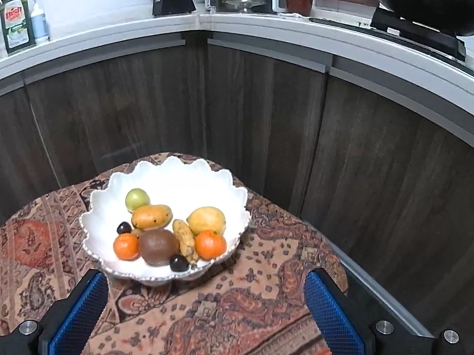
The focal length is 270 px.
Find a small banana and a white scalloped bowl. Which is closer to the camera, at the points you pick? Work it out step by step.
Small banana: pixel (183, 233), depth ≈ 42.7 cm
White scalloped bowl: pixel (176, 184), depth ≈ 53.2 cm
Depths: 42.7 < 53.2
Answer: small banana
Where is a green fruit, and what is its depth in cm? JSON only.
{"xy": [137, 197], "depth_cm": 48.2}
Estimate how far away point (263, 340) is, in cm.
31.5
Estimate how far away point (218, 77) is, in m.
0.610
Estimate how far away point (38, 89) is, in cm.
46.9
